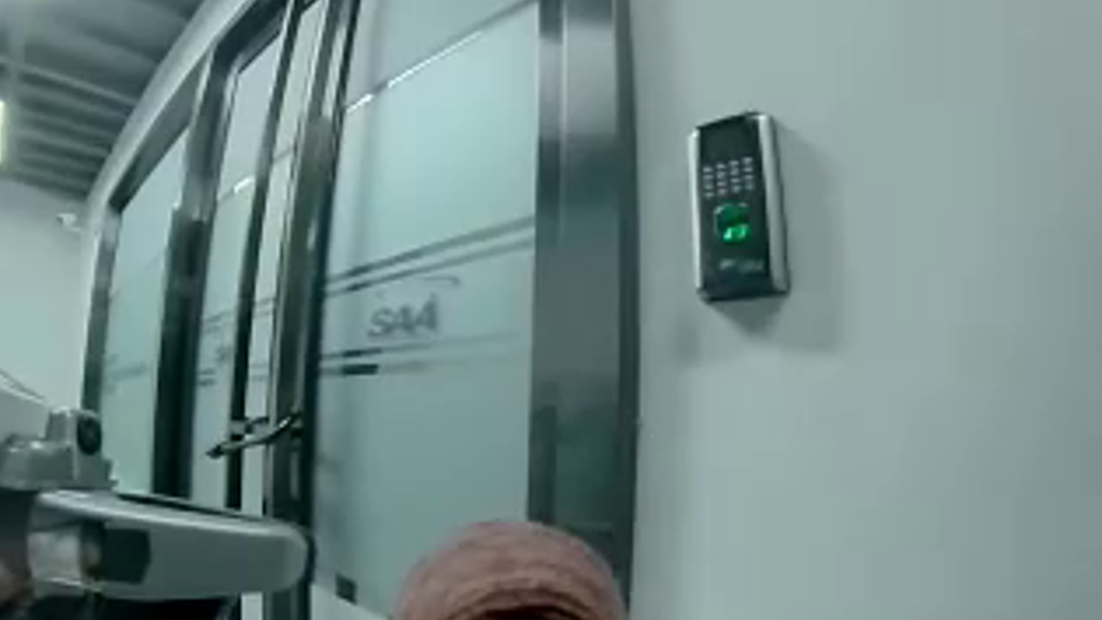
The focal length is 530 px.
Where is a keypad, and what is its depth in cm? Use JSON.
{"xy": [736, 204], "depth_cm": 47.6}
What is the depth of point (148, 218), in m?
2.47
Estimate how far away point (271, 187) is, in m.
1.25
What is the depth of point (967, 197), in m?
0.37
